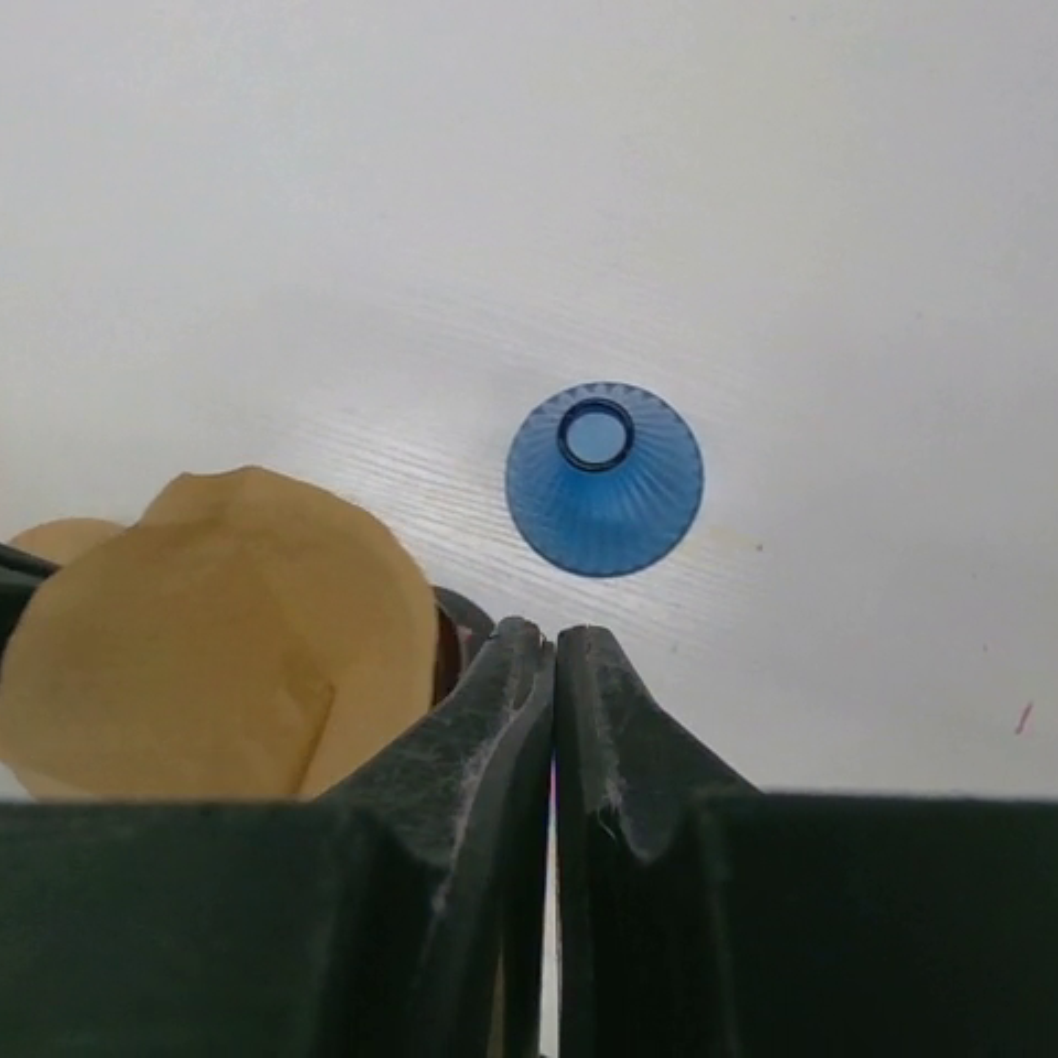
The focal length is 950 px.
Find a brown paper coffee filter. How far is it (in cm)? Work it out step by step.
Position in the image: (217, 671)
Edge pixels: (16, 633), (435, 633)
Size in pixels = 435 - 16 = 419 px
Real size: about 10.4 cm
Depth = focal length * real size / size in pixels = 950 * 10.4 / 419 = 23.6 cm
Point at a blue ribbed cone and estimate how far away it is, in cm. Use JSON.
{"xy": [607, 452], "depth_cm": 38.4}
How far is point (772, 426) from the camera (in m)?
0.457
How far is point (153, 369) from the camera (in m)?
0.488
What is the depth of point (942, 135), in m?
0.476
